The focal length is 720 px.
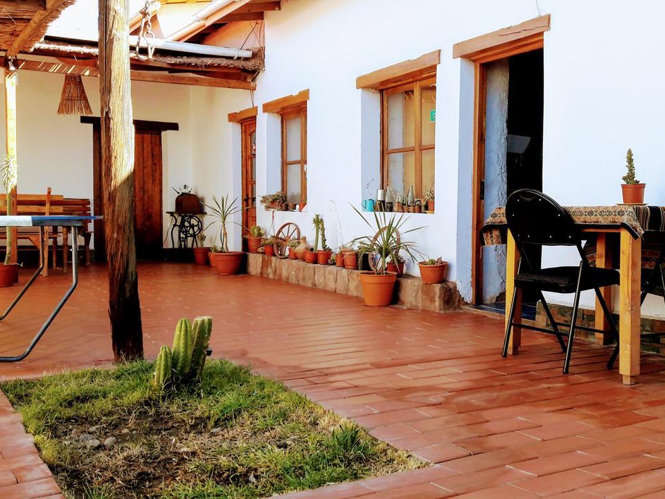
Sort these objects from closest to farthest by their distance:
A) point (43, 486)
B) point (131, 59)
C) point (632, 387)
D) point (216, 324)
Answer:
point (43, 486)
point (632, 387)
point (216, 324)
point (131, 59)

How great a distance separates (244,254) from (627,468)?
23.1ft

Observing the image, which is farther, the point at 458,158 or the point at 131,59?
the point at 131,59

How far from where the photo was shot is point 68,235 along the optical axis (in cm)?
950

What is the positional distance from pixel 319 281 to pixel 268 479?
4.95 m

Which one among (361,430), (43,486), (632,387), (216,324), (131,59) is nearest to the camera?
(43,486)

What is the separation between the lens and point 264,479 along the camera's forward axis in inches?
84.2

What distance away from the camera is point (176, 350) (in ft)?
10.2

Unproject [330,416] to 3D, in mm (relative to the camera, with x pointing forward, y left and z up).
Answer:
(2664, 6, -613)

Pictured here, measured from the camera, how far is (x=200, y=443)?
8.20 ft

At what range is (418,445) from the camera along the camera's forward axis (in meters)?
2.38

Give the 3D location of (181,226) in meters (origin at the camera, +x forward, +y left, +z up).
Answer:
(10.98, 2.26, 0.34)

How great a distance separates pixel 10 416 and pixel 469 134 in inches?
151

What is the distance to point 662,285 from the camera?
3232mm

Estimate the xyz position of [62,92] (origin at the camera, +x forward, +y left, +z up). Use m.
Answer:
(10.05, 3.66, 2.13)

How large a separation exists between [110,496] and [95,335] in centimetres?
252

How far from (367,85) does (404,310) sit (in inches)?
87.4

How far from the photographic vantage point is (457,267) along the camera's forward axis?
5.54 m

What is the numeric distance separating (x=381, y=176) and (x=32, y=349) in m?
3.64

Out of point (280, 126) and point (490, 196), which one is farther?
point (280, 126)

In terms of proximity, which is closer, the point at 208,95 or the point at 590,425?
the point at 590,425

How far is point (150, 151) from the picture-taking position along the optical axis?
11122mm

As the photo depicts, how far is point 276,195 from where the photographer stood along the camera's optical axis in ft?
28.3
